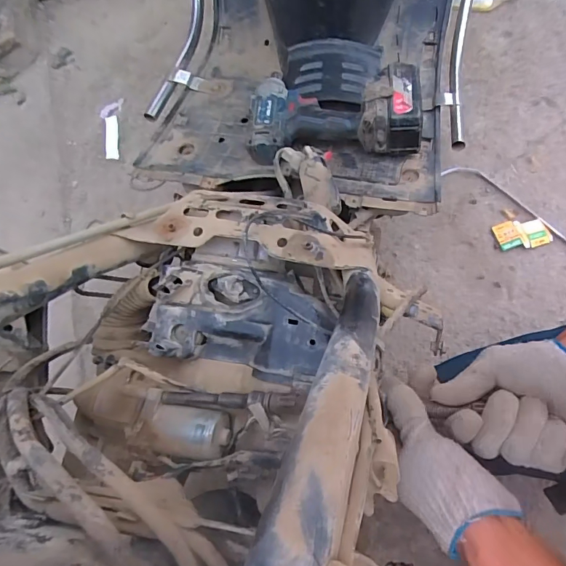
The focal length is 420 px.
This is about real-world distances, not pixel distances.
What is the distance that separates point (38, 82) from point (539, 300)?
126.8 centimetres

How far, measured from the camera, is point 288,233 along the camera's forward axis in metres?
0.476

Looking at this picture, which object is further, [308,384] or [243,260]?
[243,260]

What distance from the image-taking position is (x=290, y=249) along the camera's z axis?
1.533 ft

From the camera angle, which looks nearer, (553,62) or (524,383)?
(524,383)

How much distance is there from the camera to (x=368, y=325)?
0.343m

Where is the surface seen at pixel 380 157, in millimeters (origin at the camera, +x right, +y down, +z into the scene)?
(141, -178, 586)

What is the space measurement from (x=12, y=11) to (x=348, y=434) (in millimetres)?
1334

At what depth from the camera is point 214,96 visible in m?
0.695

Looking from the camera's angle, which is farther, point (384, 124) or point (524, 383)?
point (384, 124)

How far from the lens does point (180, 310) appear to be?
1.644 feet

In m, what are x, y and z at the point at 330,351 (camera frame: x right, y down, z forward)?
(0.037, 0.050, 0.309)

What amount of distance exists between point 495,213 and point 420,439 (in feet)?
2.231

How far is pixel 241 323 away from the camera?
48.8 centimetres

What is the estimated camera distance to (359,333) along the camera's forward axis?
0.328m

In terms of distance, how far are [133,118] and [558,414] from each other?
1053 mm

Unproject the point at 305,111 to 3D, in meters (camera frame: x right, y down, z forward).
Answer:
(0.035, -0.238, 0.591)

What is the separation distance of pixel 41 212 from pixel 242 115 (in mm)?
596

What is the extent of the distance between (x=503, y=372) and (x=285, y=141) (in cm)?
40.6

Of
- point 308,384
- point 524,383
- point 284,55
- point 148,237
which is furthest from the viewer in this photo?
point 284,55

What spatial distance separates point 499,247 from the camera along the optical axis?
82.3 cm

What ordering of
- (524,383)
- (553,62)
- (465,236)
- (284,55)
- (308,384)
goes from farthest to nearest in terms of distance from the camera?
(553,62) → (465,236) → (284,55) → (308,384) → (524,383)

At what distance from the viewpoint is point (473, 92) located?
96.9 centimetres
